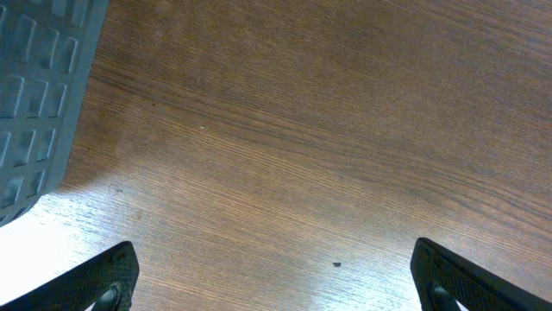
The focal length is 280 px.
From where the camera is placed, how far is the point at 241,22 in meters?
0.268

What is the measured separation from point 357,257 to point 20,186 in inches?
11.92

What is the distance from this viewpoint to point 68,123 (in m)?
0.253

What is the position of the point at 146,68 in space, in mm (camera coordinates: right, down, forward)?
(-126, -84, 269)

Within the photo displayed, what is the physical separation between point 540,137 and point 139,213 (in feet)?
1.380

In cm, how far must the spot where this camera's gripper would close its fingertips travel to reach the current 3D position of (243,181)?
19.1

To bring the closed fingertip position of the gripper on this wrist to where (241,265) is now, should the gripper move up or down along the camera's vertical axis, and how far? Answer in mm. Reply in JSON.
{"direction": "down", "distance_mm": 80}

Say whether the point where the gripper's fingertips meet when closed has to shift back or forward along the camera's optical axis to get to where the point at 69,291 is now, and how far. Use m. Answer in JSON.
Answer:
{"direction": "back", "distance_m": 0.030}

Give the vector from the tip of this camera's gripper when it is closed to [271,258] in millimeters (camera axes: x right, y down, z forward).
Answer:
(-5, 73, 196)

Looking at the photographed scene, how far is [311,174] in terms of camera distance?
284 millimetres

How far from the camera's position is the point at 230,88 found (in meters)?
0.274

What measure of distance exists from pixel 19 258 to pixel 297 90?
0.330 meters

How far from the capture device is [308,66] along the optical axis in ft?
0.900

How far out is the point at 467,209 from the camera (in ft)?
0.961

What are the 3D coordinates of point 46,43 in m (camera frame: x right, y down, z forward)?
(-0.157, -0.076, 0.188)

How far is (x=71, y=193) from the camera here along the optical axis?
27.9cm

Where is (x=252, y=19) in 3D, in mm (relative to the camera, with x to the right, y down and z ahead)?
(-24, -131, 268)

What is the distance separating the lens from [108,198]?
0.280m

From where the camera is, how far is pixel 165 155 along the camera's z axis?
0.911 feet

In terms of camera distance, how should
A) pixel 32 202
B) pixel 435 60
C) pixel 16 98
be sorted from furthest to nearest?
pixel 435 60
pixel 32 202
pixel 16 98

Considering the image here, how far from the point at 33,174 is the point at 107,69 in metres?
0.113

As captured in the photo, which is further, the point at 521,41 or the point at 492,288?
the point at 521,41

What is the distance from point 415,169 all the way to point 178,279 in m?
0.271

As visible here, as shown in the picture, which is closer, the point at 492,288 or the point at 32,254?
the point at 492,288

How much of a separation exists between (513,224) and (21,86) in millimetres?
449

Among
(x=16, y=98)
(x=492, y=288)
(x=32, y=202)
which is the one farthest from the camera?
(x=32, y=202)
